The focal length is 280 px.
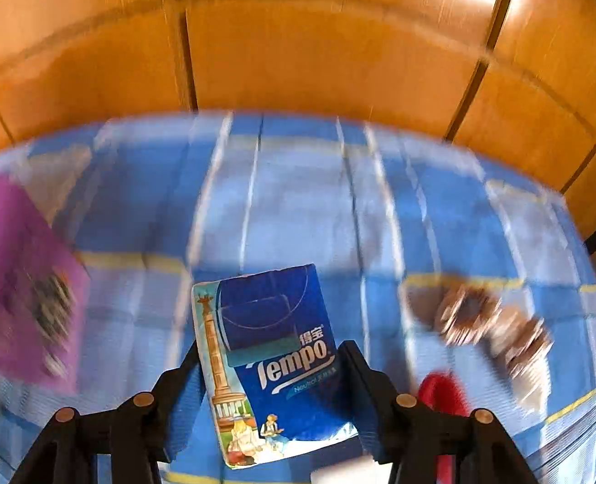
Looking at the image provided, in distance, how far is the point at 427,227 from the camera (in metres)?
0.255

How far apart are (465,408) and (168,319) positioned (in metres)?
0.211

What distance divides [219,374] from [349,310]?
12.7 centimetres

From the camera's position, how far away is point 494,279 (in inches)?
9.22

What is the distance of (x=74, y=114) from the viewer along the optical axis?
0.301 m

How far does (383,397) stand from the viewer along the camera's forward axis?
0.251 feet

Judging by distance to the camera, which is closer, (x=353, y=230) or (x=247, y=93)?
(x=353, y=230)

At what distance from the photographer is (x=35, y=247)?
0.391 ft

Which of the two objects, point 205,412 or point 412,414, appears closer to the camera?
point 412,414

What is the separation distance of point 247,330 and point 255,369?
0.049 ft

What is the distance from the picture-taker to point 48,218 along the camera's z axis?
20.7 cm

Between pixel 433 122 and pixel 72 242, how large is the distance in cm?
47.2

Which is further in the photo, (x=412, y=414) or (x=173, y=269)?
(x=173, y=269)

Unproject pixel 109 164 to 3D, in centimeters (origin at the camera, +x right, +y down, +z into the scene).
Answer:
(-20.8, -9.4, 25.6)

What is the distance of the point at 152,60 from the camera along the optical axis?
0.269 metres

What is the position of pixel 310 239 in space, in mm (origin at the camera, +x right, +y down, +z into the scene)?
(10, -2, 229)

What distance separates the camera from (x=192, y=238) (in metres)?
0.216
